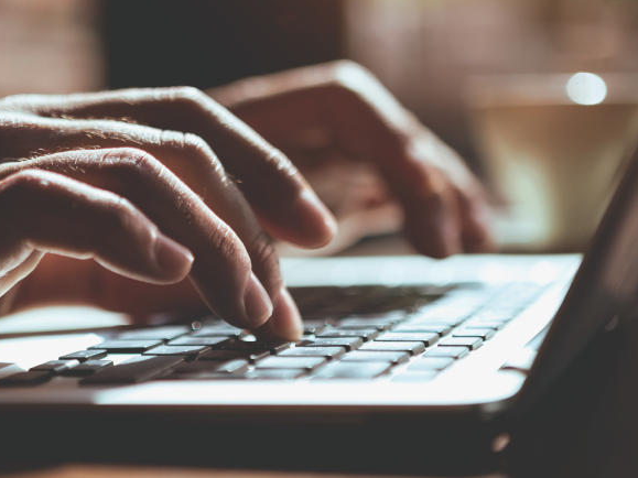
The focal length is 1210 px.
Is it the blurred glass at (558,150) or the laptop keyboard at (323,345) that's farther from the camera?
the blurred glass

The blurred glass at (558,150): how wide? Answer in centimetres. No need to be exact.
9 cm

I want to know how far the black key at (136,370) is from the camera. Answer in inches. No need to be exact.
13 in

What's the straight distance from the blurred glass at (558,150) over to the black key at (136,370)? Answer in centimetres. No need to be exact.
38 cm

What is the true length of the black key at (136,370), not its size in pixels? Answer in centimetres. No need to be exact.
3 cm

